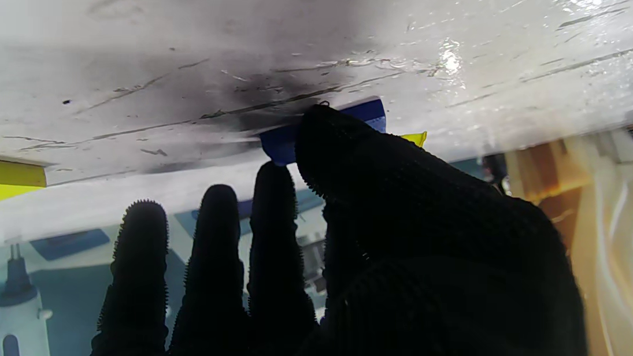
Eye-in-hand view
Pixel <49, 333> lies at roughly 0.38 metres from the camera.
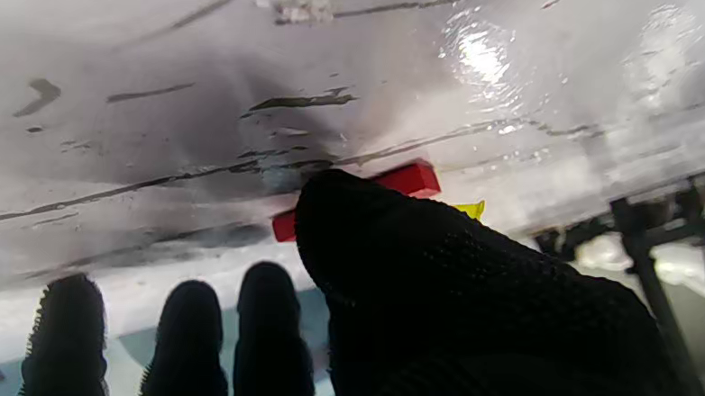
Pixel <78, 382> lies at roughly 0.09 metres from the camera.
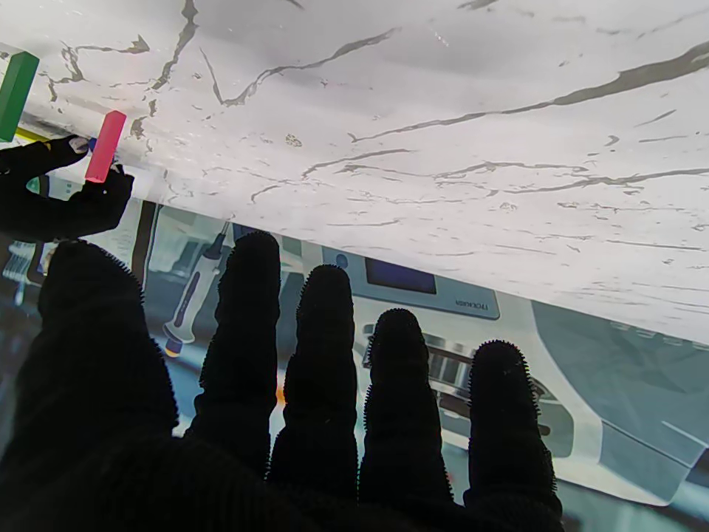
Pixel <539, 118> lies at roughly 0.13 metres from the camera.
